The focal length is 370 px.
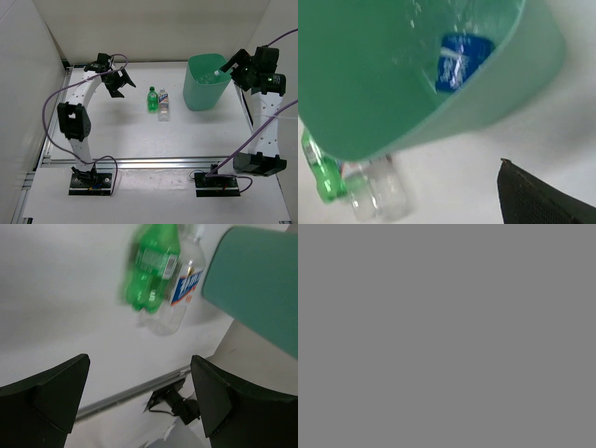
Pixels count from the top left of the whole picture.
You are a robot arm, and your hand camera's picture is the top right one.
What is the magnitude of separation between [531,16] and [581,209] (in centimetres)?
17.2

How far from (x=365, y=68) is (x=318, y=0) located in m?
0.087

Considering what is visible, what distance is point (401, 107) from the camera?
426 mm

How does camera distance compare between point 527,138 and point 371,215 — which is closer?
point 527,138

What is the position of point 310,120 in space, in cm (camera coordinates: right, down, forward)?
(-11.3, 0.7, 29.3)

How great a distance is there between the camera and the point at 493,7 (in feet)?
1.595

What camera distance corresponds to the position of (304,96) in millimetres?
305

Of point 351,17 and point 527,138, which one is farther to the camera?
point 527,138

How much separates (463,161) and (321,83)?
0.245 meters

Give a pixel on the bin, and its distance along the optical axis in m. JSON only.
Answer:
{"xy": [375, 35], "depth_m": 0.428}

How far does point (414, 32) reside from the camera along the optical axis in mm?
482

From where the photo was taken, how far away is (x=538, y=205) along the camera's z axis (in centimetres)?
10.8

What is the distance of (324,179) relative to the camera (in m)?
0.545

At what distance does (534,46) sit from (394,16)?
0.212 meters

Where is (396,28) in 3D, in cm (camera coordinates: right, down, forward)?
(-6.3, -10.3, 45.6)

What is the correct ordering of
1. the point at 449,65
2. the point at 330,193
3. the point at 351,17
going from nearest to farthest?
the point at 351,17 → the point at 449,65 → the point at 330,193

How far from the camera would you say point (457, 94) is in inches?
9.32

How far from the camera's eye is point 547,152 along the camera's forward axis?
46.5 cm
